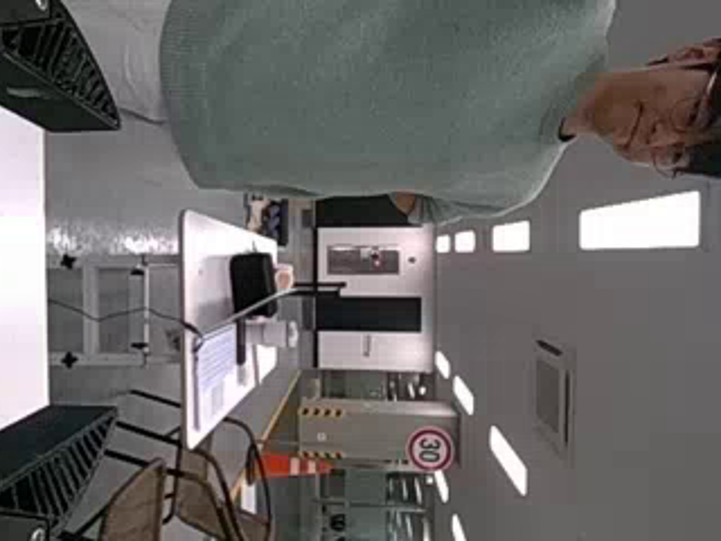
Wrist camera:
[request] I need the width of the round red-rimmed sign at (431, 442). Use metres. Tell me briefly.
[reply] Close to 0.44 metres.
